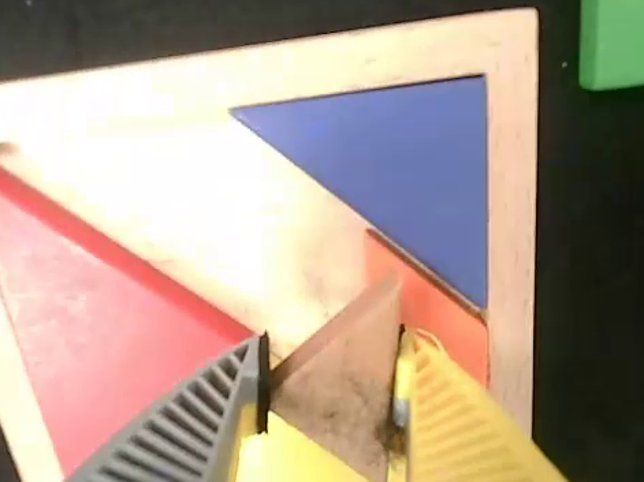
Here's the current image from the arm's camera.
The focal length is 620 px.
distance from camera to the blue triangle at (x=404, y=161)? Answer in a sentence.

Its depth is about 12.1 centimetres.

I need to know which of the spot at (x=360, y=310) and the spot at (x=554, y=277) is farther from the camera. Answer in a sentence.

The spot at (x=554, y=277) is the more distant one.

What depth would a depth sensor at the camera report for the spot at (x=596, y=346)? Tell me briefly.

14.4 centimetres, roughly.

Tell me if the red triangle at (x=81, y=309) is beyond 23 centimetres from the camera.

No

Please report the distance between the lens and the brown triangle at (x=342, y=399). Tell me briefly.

About 11.6 centimetres.

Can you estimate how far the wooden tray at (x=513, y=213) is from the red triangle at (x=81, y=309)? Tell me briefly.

Estimated: 9.3 centimetres.

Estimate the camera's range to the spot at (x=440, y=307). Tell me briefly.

Roughly 13.2 centimetres from the viewpoint.

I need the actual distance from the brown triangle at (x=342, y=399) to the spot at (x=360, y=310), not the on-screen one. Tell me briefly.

Approximately 1.7 centimetres.

